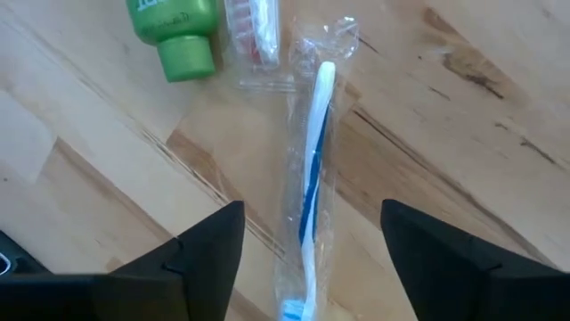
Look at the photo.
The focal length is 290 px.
Would the green cap make it through a 4 cm-wide passage?
yes

How far from the camera would you say the plastic-wrapped toothbrush located at 299,307 is (centimetres)?
That's 15.7 cm.

Give the depth of the green cap relative to the camera. Give it in centimetres.
Depth: 12.1 cm.

